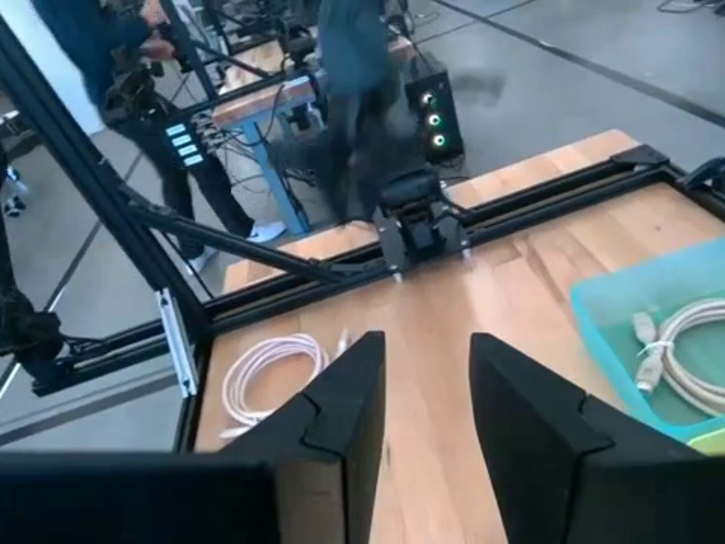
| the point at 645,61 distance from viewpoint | 298.2 centimetres |
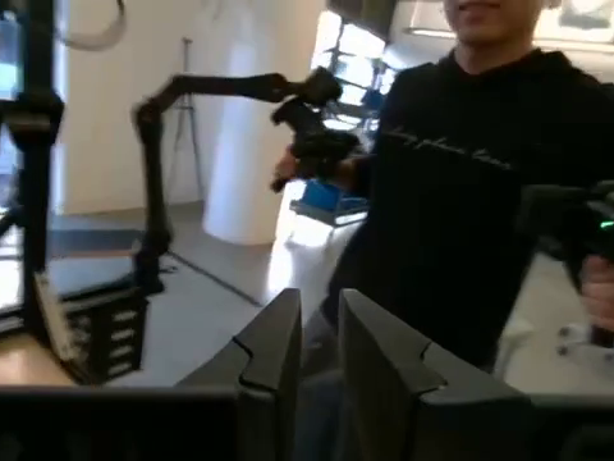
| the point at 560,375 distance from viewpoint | 274.2 centimetres |
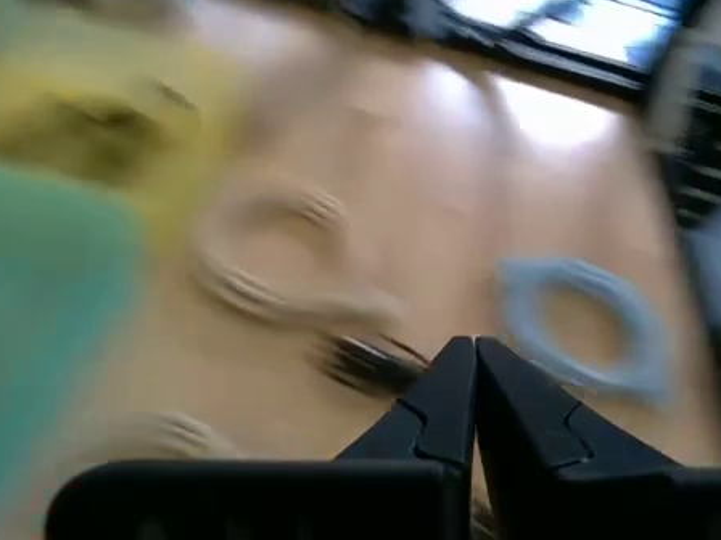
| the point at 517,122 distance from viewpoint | 61.1 centimetres |
